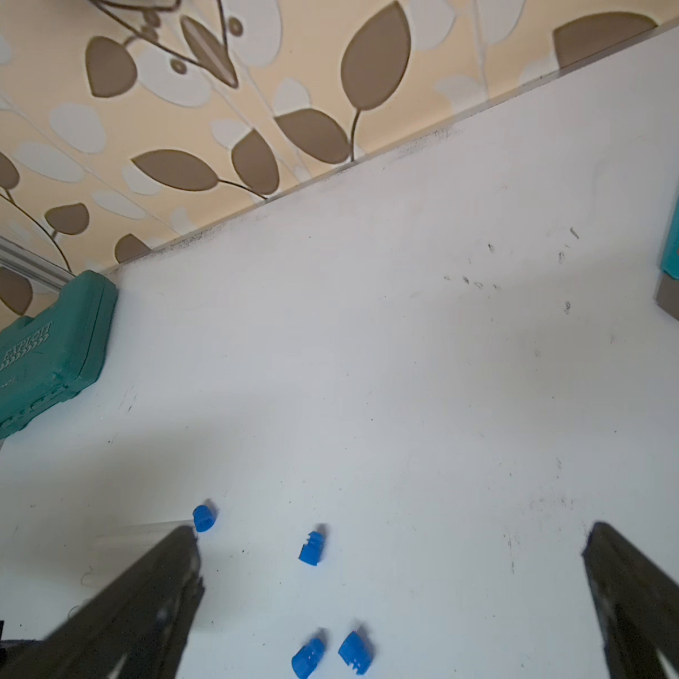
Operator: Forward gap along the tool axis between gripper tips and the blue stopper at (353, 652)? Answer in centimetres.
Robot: Approx. 7.8 cm
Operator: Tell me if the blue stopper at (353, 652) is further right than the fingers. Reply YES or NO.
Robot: NO
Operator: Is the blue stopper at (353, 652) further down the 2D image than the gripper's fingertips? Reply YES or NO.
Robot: YES
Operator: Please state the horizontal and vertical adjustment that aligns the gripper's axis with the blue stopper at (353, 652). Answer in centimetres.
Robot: Left: 2.1 cm; down: 20.8 cm
